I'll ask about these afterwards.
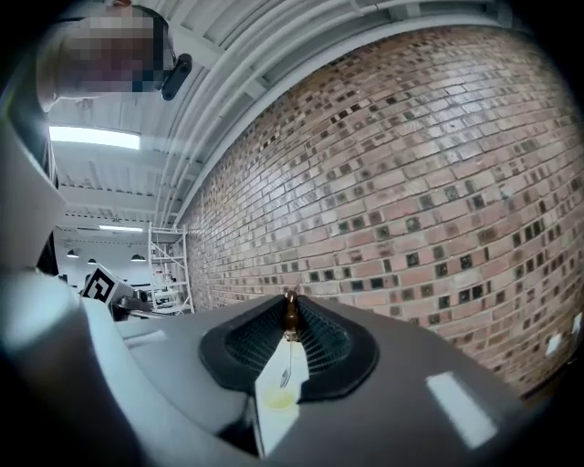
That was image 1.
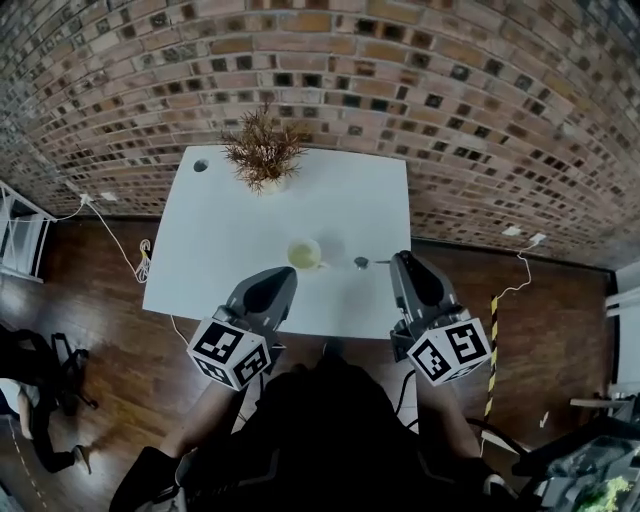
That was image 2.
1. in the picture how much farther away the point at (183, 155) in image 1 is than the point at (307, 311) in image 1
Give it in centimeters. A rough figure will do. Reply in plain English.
The front-to-back separation from the point at (307, 311) in image 1 back to the point at (183, 155) in image 1 is 122 cm.
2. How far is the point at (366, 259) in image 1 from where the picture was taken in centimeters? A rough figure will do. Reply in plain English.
The camera sees the point at (366, 259) in image 1 at a depth of 48 cm.
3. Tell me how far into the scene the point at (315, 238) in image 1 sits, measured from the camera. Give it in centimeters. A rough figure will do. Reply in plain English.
The point at (315, 238) in image 1 appears at a camera distance of 62 cm.
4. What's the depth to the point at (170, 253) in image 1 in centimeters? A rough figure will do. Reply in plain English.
The scene depth at the point at (170, 253) in image 1 is 221 cm.
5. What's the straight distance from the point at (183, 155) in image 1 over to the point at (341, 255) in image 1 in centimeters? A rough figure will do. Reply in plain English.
Taking depth into account, the point at (183, 155) in image 1 and the point at (341, 255) in image 1 are 200 cm apart.
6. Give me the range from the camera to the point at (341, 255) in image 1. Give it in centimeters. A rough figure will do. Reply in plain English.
The point at (341, 255) in image 1 has a depth from the camera of 55 cm.
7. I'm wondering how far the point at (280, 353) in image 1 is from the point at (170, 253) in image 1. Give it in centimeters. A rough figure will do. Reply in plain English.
The point at (170, 253) in image 1 and the point at (280, 353) in image 1 are 297 cm apart.
